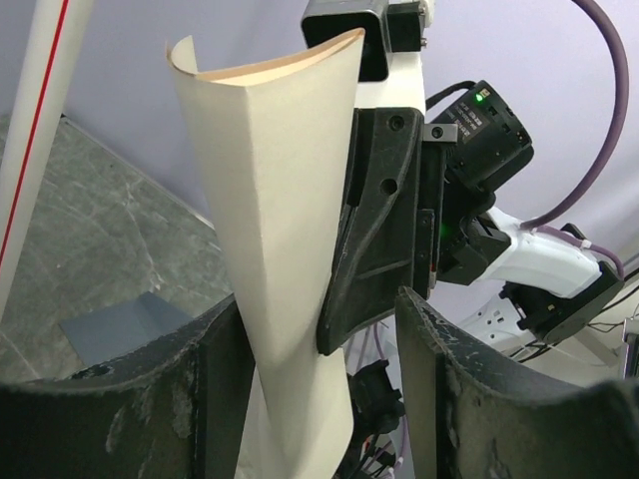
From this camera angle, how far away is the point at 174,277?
0.71m

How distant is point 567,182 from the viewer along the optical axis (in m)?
0.74

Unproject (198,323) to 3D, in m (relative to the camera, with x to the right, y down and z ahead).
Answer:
(-0.029, 0.021, 0.107)

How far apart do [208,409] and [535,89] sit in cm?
75.2

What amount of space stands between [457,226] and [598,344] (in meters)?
0.70

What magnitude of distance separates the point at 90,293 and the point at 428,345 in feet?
2.04

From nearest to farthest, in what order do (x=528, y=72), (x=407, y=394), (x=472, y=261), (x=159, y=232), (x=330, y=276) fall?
(x=407, y=394)
(x=330, y=276)
(x=472, y=261)
(x=528, y=72)
(x=159, y=232)

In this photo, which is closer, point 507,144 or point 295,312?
point 295,312

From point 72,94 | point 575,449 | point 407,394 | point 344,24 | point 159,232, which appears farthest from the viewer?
point 72,94

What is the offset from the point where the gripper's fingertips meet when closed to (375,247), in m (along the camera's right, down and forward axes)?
(0.023, -0.015, 0.046)

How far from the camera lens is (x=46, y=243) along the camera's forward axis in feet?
2.05

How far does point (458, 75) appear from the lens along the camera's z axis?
69.2cm

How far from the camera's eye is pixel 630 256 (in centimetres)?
72.9

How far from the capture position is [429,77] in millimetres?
700

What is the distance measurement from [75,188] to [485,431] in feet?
2.63

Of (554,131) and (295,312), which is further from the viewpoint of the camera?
(554,131)

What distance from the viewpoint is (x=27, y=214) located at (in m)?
0.35

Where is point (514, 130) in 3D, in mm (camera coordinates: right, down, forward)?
(126, -70, 270)

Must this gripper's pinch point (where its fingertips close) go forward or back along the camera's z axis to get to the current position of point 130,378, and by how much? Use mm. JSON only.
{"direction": "back", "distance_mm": 77}

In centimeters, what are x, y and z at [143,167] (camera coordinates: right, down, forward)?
(-35.6, -14.7, 89.5)

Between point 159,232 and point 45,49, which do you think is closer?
point 45,49

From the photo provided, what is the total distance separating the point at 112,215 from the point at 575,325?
27.69 inches

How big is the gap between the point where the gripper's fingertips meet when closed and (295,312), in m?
0.02

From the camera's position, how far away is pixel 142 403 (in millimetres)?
63

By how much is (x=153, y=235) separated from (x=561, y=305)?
2.068 feet

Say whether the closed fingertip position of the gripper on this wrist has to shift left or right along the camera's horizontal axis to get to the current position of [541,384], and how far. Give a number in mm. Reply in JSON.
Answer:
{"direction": "right", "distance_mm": 32}

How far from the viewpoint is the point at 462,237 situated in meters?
0.32
